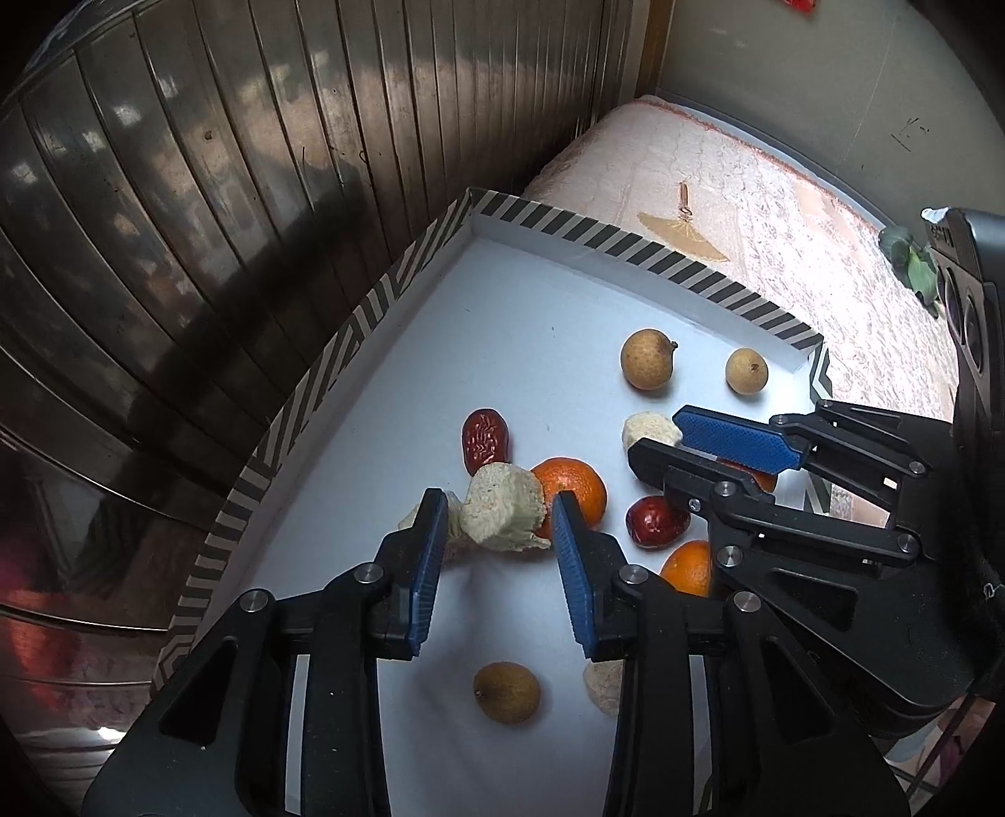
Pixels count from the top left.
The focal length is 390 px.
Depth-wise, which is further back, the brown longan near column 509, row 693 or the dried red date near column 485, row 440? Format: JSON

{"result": "dried red date"}

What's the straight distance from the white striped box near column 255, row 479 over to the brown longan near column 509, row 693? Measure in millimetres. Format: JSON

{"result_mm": 121}

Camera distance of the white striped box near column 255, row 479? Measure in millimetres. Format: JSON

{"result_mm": 127}

